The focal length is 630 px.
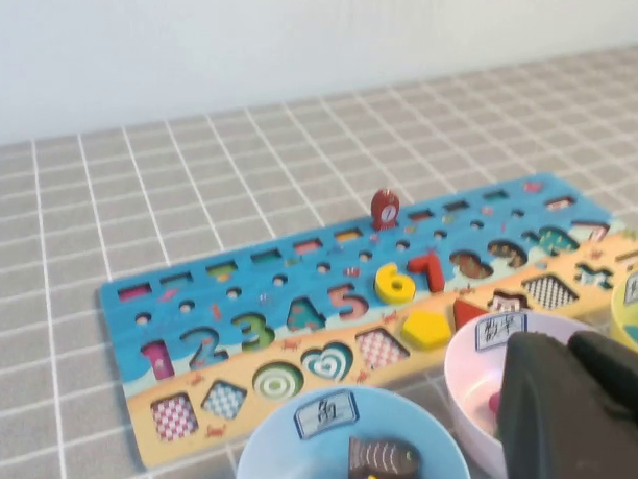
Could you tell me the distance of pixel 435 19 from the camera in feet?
2.61

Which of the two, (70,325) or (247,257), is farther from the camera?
(247,257)

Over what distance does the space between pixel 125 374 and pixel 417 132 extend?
433 mm

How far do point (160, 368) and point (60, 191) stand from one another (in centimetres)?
26.9

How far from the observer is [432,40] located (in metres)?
0.81

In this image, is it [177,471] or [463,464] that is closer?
[463,464]

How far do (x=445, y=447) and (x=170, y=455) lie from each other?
0.16 m

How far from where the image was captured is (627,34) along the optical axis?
0.92 m

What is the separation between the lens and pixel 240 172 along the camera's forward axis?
65.1 centimetres

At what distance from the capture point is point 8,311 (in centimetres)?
48.9

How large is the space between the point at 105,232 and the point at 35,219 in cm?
7.1

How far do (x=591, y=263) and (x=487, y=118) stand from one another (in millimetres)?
273

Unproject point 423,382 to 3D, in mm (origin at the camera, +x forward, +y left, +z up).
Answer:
(431, -71, -97)

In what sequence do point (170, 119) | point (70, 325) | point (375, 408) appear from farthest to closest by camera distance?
point (170, 119) → point (70, 325) → point (375, 408)

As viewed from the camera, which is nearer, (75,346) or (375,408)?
(375,408)

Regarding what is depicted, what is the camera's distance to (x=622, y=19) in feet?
2.97

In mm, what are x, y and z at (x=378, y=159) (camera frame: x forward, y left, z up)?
(672, -64, 85)

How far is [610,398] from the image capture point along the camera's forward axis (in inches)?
3.48

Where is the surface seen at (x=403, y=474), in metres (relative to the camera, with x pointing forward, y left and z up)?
(0.347, -0.046, -0.128)

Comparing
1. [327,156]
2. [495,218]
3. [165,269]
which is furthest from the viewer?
[327,156]

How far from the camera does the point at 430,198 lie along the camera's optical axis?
0.61m

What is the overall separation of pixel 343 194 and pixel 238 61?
9.06 inches

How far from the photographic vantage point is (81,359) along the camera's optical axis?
1.475ft
